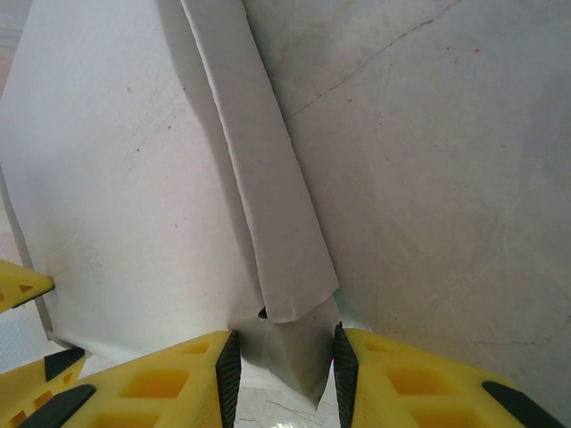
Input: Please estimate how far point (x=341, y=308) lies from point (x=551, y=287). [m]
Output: 0.051 m
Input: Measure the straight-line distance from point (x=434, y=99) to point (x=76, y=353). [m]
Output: 0.224 m
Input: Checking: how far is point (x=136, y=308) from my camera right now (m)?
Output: 0.136 m
